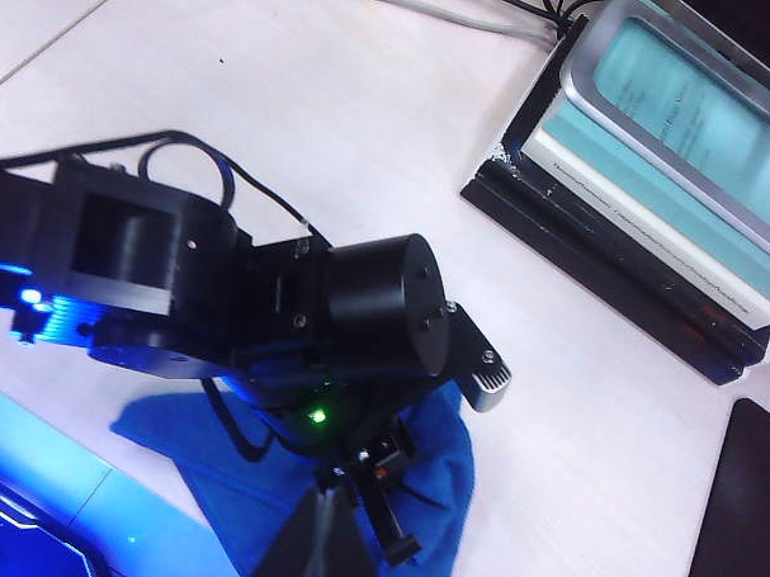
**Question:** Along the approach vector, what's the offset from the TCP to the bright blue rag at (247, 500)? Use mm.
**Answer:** 172 mm.

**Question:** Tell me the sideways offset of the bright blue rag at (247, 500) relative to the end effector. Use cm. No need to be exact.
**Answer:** Left: 8 cm.

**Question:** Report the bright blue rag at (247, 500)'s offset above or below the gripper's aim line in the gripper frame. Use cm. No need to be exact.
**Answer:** Down: 23 cm.

